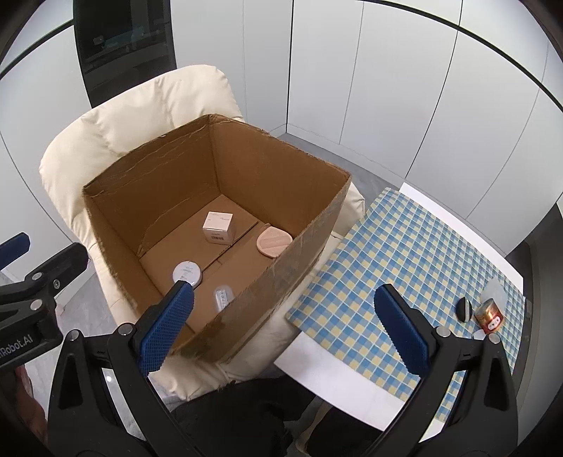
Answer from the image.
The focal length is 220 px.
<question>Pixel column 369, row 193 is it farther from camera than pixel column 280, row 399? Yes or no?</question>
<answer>Yes</answer>
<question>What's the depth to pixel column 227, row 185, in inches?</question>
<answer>18.7</answer>
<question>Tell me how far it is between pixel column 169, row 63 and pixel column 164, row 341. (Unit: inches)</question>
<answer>36.3</answer>
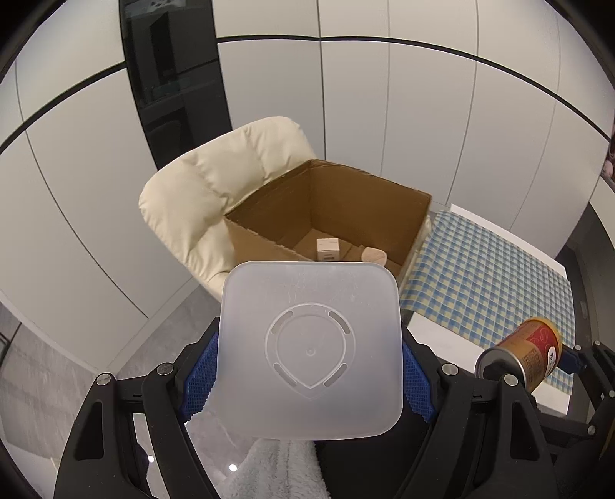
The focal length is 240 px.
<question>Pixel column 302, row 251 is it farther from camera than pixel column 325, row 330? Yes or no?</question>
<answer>Yes</answer>
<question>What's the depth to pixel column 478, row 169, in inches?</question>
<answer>38.5</answer>
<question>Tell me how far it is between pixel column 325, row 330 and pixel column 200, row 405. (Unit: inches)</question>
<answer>2.4</answer>
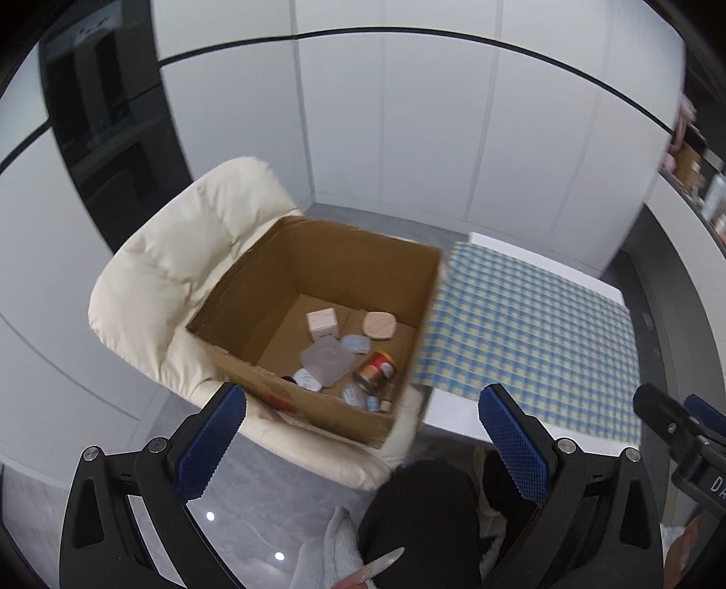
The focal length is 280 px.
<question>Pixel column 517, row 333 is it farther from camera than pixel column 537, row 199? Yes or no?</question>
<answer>No</answer>
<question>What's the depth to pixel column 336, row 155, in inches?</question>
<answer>51.1</answer>
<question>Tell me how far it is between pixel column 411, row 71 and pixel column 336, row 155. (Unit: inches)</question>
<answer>23.8</answer>
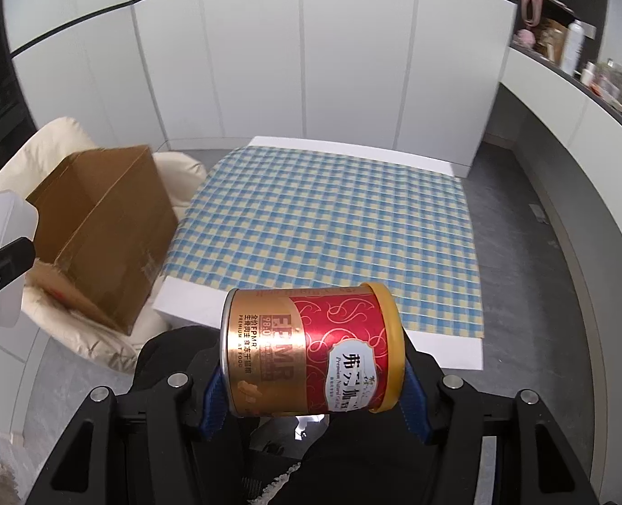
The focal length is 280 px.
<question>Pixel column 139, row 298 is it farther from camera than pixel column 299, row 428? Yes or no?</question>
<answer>No</answer>
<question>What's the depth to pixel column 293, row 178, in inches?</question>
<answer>23.8</answer>
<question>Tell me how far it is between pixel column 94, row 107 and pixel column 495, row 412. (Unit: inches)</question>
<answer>58.7</answer>
